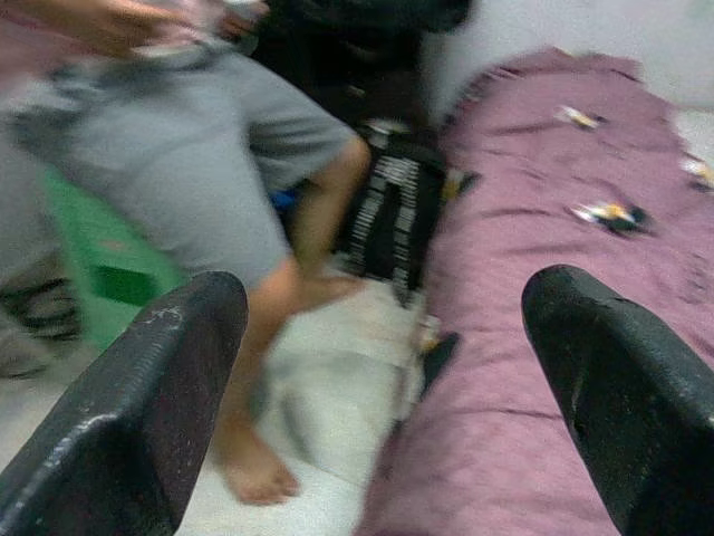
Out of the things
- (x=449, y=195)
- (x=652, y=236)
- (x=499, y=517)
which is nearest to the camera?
(x=499, y=517)

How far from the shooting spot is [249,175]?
27.58 inches

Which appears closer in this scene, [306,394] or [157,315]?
[157,315]

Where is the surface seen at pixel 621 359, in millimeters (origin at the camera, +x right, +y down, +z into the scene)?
(40, 14, 69)

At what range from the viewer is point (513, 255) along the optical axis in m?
0.685

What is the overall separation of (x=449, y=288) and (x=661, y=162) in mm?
593

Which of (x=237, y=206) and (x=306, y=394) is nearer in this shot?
(x=237, y=206)

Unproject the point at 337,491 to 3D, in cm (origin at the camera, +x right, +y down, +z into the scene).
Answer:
(-4.5, 42.7, 87.5)

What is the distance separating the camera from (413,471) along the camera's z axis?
50.7 centimetres

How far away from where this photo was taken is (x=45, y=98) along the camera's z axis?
59.6cm

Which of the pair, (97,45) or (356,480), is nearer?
(97,45)

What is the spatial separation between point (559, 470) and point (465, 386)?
0.432 ft

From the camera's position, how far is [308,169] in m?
0.902

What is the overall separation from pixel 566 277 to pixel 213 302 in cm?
6.9

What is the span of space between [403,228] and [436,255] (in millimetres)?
387

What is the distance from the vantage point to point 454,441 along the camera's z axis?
466 mm

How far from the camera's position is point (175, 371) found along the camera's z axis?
0.218 ft

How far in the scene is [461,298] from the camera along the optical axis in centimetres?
63.7

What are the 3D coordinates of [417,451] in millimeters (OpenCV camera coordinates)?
(65, 208, 520)

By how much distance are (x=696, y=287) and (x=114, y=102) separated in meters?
0.828

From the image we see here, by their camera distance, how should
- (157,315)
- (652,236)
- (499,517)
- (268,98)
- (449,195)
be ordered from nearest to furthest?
(157,315), (499,517), (652,236), (268,98), (449,195)

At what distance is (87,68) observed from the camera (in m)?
0.606
